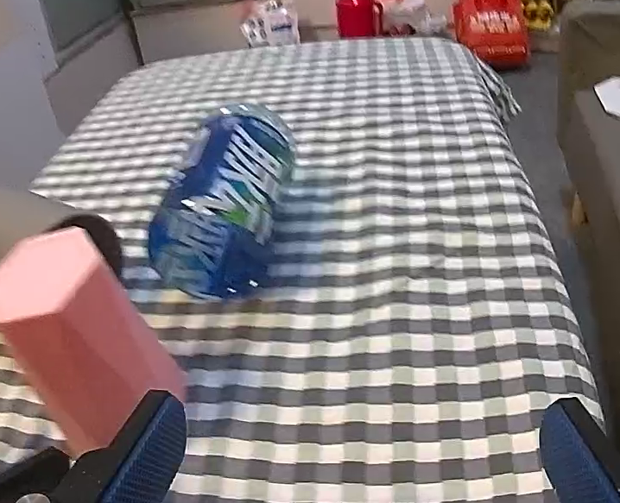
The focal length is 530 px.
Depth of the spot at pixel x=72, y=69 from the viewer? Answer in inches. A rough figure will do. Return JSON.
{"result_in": 64}
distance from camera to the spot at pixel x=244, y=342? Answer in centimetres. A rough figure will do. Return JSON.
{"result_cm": 27}
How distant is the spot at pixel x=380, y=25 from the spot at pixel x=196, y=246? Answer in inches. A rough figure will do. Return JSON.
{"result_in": 58}
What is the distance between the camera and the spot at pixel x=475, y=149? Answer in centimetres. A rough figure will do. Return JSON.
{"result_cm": 37}
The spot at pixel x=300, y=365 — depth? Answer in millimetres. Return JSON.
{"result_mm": 251}
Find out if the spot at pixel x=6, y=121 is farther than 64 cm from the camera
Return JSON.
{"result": true}
